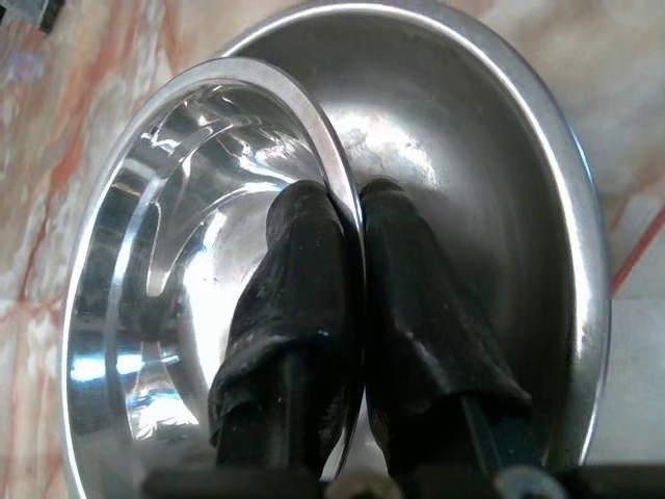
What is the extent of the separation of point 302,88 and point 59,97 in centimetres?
42.1

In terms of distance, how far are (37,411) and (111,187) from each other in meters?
0.203

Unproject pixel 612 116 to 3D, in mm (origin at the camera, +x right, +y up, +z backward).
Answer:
(73, 33, -107)

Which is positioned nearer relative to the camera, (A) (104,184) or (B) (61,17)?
(A) (104,184)

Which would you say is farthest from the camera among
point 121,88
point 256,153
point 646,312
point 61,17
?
point 61,17

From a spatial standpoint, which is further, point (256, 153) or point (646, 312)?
point (256, 153)

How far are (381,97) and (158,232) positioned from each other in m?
0.101

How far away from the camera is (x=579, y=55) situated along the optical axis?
0.380 feet

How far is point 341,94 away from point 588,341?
10.9 centimetres

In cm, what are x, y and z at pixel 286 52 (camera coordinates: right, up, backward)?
(-1.5, 6.6, -14.3)

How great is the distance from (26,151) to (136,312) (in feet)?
1.242

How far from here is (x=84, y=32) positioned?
1.337 ft

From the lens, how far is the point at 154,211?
16.5 centimetres

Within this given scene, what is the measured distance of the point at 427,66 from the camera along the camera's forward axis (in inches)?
4.61

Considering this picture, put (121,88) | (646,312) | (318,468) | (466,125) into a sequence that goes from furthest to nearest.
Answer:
(121,88) → (466,125) → (646,312) → (318,468)

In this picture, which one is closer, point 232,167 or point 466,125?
point 466,125

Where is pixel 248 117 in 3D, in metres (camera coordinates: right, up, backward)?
(-0.026, 0.039, -0.131)

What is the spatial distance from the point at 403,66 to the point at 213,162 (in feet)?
0.242

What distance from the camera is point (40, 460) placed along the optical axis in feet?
0.829

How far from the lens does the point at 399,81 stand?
12.9 centimetres

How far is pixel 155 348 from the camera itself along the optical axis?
6.53 inches

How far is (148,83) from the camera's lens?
0.285 meters

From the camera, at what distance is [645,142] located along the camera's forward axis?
102 mm
